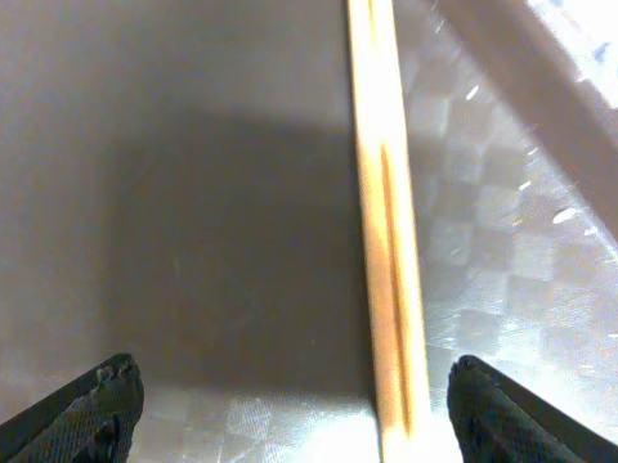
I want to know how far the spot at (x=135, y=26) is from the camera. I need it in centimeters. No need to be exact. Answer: 13 cm
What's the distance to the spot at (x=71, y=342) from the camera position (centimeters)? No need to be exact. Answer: 13 cm
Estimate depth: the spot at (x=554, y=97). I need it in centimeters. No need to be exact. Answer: 13 cm
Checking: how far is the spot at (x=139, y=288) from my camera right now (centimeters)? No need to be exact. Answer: 13 cm
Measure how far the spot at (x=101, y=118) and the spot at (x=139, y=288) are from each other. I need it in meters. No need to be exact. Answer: 0.06 m
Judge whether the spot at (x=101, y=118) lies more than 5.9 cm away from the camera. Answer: yes
